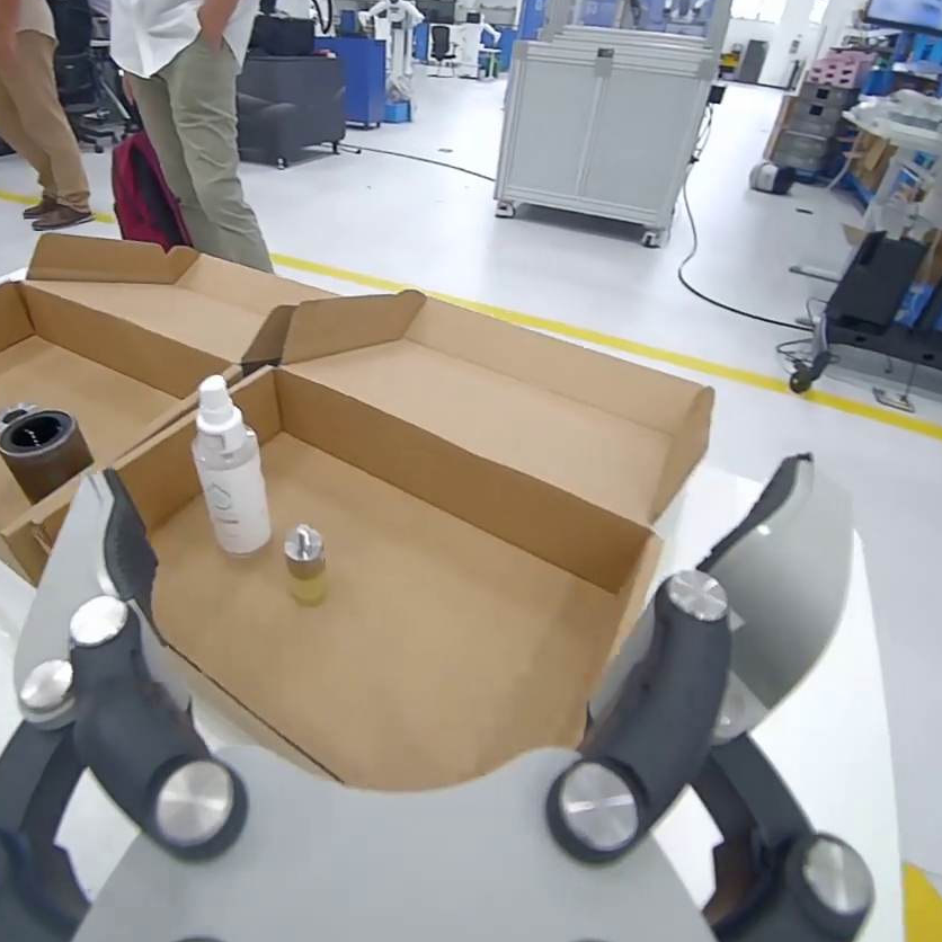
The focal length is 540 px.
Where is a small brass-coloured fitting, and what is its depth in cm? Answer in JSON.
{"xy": [304, 566], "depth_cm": 33.8}
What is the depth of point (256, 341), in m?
0.463
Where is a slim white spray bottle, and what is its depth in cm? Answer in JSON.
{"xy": [233, 489], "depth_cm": 34.2}
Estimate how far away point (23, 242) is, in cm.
246.2
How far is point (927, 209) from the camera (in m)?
1.787
